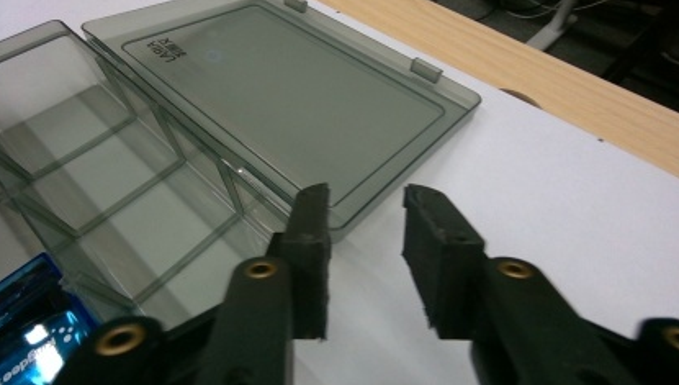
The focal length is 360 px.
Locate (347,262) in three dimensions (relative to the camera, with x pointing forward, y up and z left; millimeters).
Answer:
(163, -32, -4)

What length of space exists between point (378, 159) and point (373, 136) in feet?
0.055

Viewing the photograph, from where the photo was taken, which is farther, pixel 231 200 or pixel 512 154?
pixel 512 154

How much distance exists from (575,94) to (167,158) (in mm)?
283

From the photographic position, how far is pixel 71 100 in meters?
0.214

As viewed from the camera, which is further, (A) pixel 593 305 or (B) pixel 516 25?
(B) pixel 516 25

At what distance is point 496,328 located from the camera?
0.062m

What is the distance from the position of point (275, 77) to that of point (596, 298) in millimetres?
210

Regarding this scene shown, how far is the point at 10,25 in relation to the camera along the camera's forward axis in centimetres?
25.6

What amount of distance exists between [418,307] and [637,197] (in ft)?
0.438

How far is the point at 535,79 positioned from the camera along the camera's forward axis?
27.2 cm

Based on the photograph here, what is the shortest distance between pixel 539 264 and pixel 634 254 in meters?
0.047

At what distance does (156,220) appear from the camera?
0.172 metres

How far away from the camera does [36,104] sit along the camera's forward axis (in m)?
0.205

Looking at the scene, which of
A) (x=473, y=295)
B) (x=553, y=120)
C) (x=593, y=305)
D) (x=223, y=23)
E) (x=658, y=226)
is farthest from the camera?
(x=223, y=23)

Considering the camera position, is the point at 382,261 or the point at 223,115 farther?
the point at 223,115

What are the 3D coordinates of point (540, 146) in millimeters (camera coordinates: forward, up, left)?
(202, 26, -114)

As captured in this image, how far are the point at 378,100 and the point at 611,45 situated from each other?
1.554 meters

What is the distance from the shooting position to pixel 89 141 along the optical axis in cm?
19.8

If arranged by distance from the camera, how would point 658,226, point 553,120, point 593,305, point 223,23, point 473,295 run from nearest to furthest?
point 473,295 < point 593,305 < point 658,226 < point 553,120 < point 223,23

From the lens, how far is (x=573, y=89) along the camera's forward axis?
266 millimetres

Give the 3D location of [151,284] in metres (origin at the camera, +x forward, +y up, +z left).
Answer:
(0.154, -0.040, 0.082)

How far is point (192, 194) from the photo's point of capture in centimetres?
18.0
